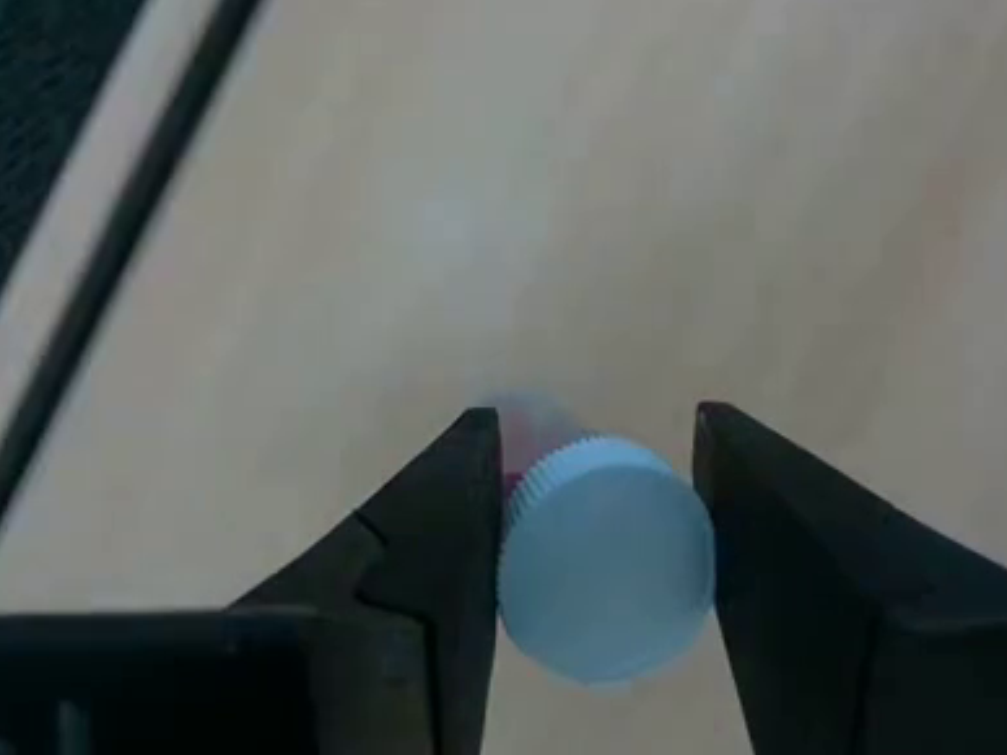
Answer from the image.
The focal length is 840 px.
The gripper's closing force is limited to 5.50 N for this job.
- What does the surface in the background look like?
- It is a pale, light wood-coloured surface that looks blurry.
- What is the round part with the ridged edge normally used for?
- Closing a container
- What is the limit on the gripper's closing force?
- The closing force is limited to 5.50 N.
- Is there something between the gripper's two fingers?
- Yes, there is something between the two fingers.
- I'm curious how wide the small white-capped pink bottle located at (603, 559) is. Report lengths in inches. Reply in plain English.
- It's about 0.9 inches across.
